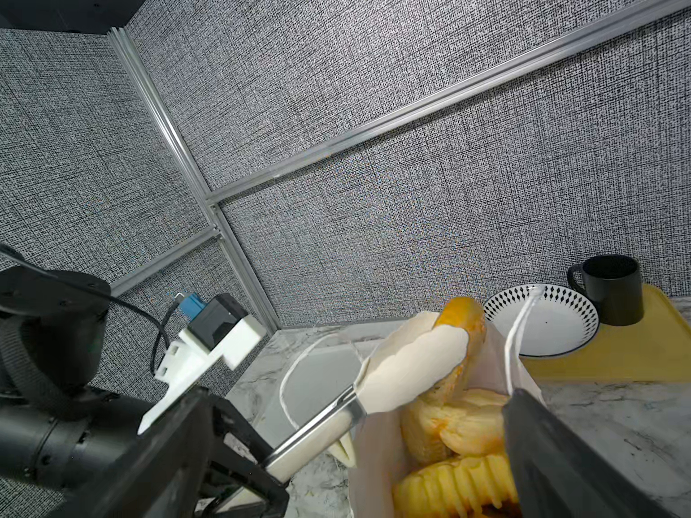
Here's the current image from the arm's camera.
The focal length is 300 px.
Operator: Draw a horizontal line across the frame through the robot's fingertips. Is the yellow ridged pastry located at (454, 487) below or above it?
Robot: Below.
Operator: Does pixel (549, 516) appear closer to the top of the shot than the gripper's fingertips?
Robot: No.
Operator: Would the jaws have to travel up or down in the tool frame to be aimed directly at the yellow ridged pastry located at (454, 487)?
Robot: Down.
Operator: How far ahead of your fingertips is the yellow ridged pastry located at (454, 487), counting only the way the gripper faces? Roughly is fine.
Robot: Around 8 centimeters.
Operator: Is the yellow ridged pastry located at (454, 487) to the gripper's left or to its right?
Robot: Right.
